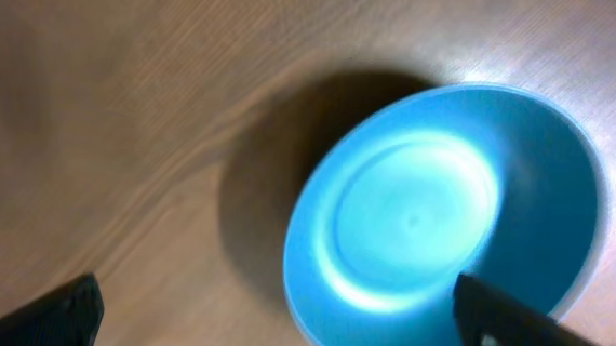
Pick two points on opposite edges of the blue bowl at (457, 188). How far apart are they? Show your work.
Real span ≈ 20.1 cm
Edges: (290, 222), (603, 222)
Span in the image = 603 − 290 = 313 px
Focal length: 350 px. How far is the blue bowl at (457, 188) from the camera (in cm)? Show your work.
Distance = focal length × real span / span in the image = 350 × 20.1 / 313 = 22.5 cm
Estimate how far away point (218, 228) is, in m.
0.241
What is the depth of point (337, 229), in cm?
24.7
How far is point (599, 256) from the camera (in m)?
0.275
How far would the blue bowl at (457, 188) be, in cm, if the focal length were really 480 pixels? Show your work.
Distance = focal length × real span / span in the image = 480 × 20.1 / 313 = 30.8 cm
